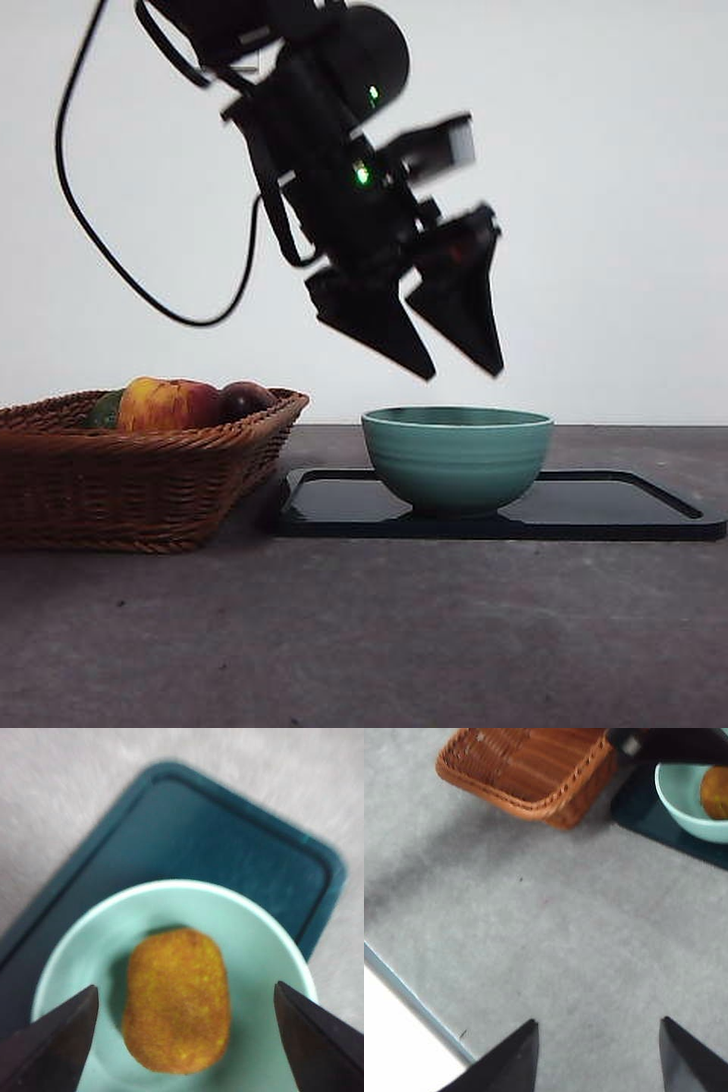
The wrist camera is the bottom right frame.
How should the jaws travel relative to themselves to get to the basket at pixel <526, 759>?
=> Left 81 mm, then up 84 mm, then forward 414 mm.
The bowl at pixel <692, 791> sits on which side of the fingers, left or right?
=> Right.
